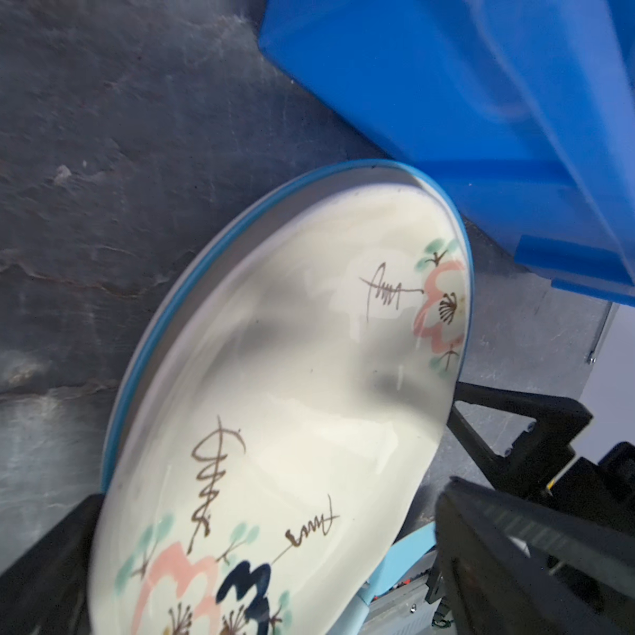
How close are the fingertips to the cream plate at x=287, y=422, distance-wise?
2.2 in
